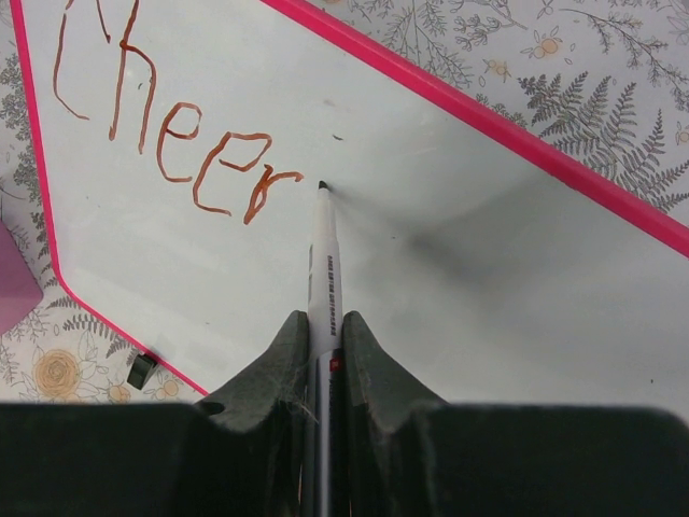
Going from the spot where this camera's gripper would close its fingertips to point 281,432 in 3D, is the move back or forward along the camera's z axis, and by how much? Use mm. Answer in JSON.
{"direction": "back", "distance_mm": 80}

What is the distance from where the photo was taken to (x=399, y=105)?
15.2 cm

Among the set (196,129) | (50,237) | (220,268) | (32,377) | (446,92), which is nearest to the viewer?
(446,92)

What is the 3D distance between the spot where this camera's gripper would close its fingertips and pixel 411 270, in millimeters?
52

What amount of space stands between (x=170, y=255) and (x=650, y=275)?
0.740 ft

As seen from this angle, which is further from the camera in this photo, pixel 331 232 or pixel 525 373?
pixel 525 373

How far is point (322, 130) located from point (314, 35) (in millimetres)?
32

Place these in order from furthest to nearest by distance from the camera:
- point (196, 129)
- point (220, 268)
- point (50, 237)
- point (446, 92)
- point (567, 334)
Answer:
1. point (50, 237)
2. point (220, 268)
3. point (196, 129)
4. point (567, 334)
5. point (446, 92)

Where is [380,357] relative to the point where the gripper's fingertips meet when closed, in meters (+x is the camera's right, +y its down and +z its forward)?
(0.014, 0.002, -0.045)

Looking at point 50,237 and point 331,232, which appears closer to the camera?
point 331,232

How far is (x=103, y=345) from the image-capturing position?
37.3 centimetres

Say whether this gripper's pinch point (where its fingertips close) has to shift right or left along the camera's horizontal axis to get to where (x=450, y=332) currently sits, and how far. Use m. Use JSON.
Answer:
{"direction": "right", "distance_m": 0.050}

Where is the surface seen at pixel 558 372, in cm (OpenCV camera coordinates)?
(8.2, 4.4, 18.0)

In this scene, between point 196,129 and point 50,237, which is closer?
point 196,129

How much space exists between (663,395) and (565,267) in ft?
0.20

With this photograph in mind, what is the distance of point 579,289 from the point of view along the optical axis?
0.16 m

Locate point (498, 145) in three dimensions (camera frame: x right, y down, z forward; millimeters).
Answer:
(48, -35, 146)

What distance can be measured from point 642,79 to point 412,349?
318 millimetres

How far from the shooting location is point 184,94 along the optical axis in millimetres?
189

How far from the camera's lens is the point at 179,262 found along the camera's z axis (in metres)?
0.26

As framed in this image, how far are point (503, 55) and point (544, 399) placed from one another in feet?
0.97

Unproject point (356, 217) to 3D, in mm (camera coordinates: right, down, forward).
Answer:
(5, -16, 183)

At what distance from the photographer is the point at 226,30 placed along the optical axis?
165mm

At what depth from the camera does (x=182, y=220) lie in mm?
236

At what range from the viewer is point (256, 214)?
8.22 inches

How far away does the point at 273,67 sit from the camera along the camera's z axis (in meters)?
0.16

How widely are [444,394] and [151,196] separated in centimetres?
17.6
